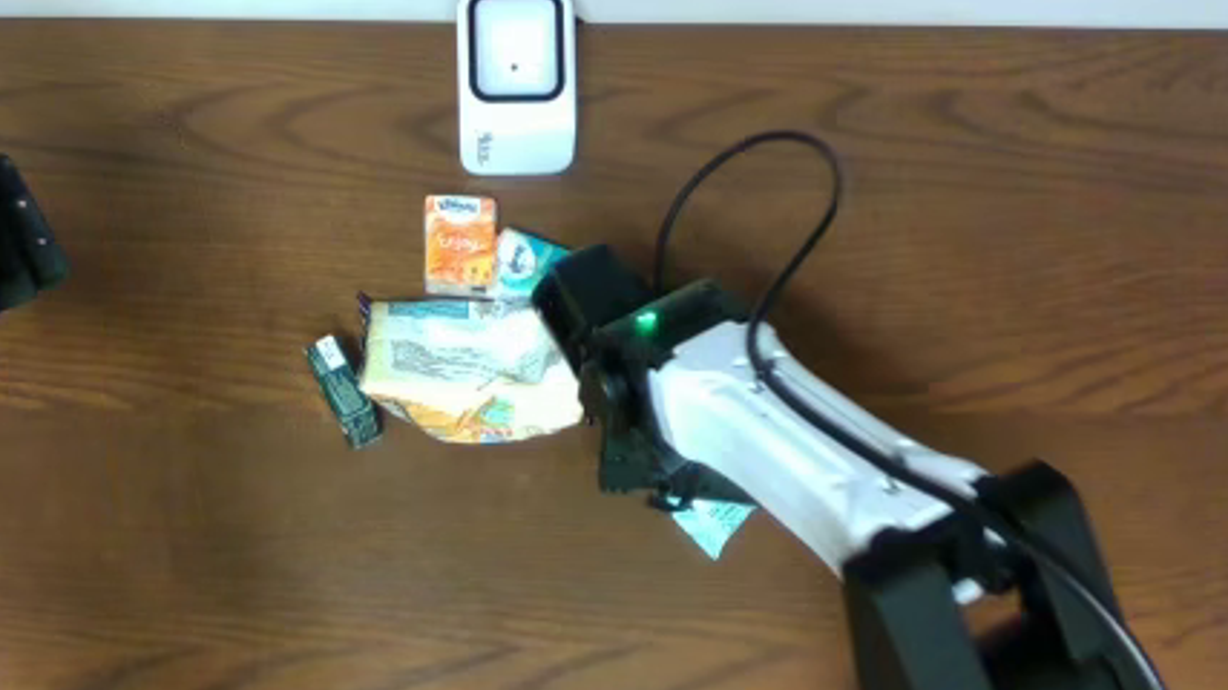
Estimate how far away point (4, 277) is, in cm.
65.8
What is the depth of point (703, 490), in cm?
82.1
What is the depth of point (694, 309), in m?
0.662
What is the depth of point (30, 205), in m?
0.670
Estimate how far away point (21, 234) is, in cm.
67.3
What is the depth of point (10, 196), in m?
0.671
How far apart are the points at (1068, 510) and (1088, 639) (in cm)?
5.1
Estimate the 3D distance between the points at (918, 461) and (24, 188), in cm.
45.6
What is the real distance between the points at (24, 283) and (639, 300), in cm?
32.8
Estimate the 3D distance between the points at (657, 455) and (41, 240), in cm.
34.7
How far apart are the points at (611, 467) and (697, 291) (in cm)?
19.3
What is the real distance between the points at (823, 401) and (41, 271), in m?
0.399
